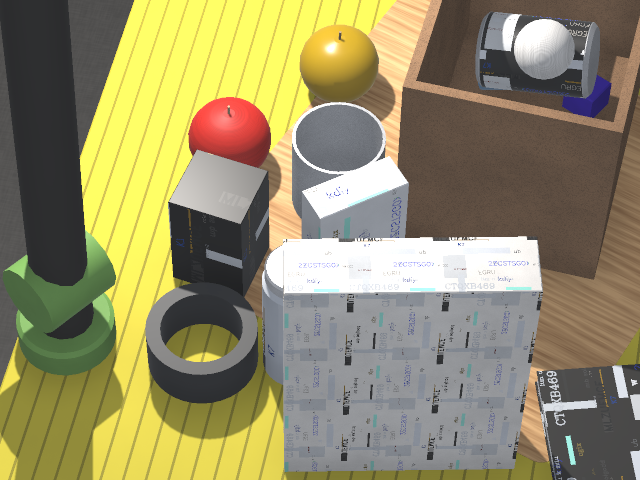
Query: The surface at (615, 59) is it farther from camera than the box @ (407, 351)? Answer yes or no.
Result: Yes.
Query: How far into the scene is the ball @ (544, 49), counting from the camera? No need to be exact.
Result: 2.0 m.
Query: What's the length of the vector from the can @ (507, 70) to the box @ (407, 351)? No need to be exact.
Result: 0.4 m.
